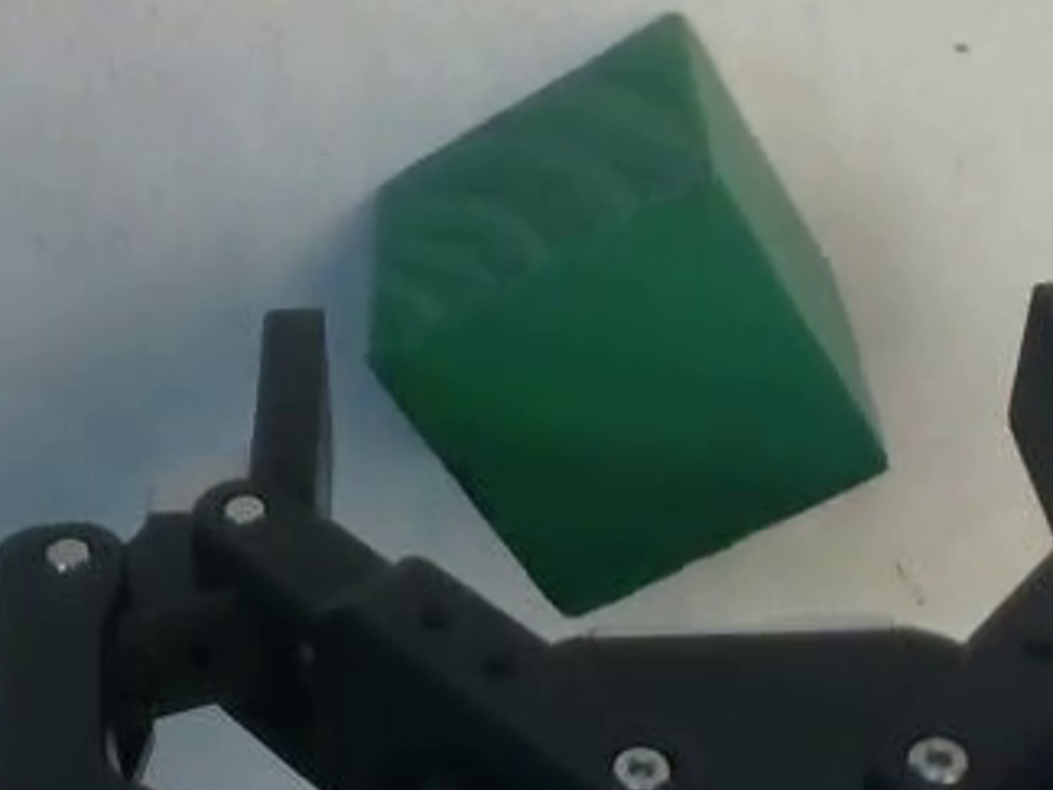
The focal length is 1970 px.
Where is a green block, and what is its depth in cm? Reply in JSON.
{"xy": [615, 342], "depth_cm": 24.3}
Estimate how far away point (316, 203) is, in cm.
28.7
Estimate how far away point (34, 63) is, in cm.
27.5
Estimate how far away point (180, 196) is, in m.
0.287
